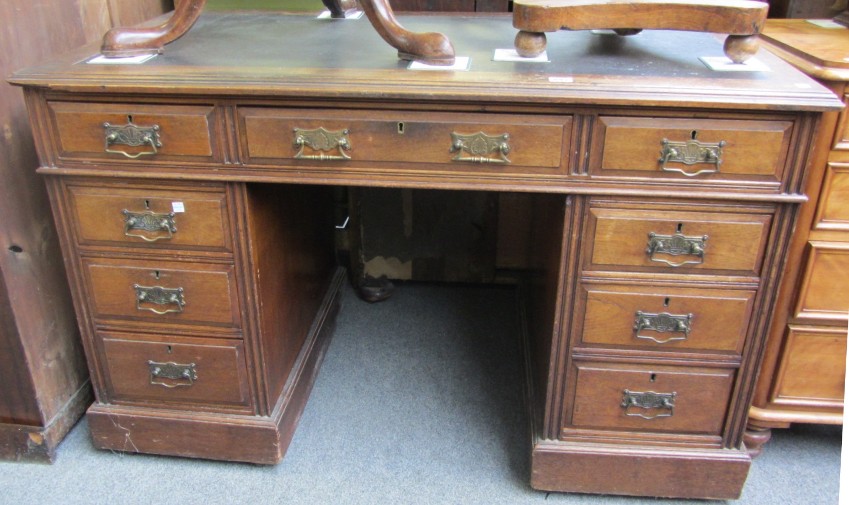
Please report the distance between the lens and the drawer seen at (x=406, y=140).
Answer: 1.47 metres
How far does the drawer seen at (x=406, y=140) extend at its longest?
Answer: 0.52 metres
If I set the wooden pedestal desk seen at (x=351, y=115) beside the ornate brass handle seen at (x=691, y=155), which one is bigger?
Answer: The wooden pedestal desk
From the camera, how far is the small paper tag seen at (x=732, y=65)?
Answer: 1.52 metres
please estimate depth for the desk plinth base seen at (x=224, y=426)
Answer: 1.72 metres
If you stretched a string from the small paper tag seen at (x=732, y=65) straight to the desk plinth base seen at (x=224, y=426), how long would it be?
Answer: 1.11 metres
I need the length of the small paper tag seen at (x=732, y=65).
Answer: 0.12 metres
